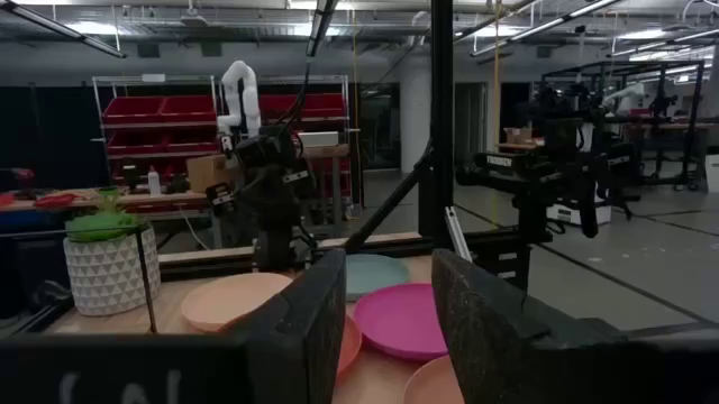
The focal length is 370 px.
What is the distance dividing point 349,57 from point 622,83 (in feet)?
11.427

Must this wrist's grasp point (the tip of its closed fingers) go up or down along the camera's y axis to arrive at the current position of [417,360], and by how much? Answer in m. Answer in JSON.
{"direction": "down", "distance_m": 0.177}

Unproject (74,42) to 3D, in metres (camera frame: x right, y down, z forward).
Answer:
(-3.430, -1.954, 4.297)

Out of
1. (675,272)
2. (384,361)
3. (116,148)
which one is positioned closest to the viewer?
(384,361)

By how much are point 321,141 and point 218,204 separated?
6.908 ft

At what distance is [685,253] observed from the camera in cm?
290.4

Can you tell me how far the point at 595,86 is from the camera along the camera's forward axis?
453.9 centimetres

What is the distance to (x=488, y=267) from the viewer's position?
80.4 centimetres

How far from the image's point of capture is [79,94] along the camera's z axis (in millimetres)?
3715

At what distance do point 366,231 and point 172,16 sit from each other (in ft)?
15.217

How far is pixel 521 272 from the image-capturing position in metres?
0.824

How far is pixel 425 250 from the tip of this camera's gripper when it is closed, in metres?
0.721

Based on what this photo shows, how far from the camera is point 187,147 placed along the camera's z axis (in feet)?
11.125

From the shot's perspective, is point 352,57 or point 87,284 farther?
point 352,57

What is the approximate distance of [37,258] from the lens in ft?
7.388

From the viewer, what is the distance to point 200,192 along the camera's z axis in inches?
100.92

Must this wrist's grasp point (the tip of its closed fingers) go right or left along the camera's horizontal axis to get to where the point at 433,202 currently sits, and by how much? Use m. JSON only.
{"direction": "right", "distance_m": 0.145}

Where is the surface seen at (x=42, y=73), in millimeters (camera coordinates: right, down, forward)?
(-3707, -1532, 4173)

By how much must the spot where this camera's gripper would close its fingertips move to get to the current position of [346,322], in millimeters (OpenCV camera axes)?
(-32, 147, 406)

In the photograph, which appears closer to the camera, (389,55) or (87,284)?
(87,284)

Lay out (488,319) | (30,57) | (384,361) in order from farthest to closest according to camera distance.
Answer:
(30,57) → (384,361) → (488,319)

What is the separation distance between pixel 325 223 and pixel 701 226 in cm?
371.8

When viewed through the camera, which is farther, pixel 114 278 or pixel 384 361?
pixel 114 278

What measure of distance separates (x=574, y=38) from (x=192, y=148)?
4696 mm

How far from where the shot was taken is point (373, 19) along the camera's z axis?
177.57 inches

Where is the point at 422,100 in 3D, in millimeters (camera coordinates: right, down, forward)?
(842, -1458, 5038)

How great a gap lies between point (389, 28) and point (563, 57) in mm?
2296
